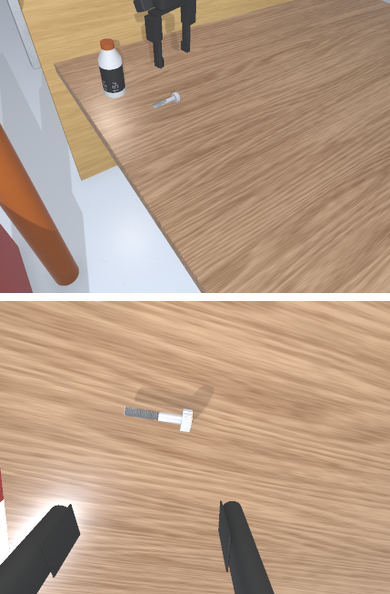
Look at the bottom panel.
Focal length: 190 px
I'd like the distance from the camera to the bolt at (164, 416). The scene depth at the bolt at (164, 416) is 196 millimetres.
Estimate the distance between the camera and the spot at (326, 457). From where the picture was taken, the spot at (326, 457) is about 253 millimetres away.
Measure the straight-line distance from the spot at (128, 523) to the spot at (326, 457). The distance separating the spot at (128, 523) and the spot at (326, 457) is roughly 279 millimetres.
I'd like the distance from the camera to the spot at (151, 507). The camera's distance to the spot at (151, 507) comes out to 265 millimetres.
